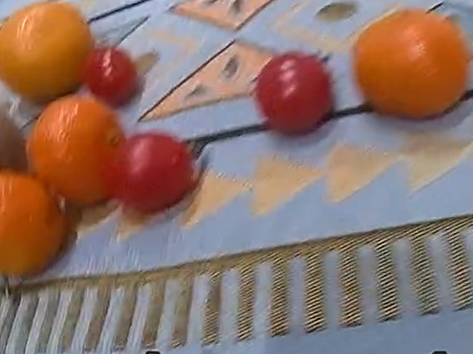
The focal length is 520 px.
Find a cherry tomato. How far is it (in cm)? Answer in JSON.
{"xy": [293, 91], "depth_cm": 17.9}
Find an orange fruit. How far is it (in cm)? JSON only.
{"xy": [409, 61], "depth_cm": 16.4}
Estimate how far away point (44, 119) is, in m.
0.178
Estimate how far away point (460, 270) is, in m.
0.143
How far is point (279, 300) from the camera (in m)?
0.153
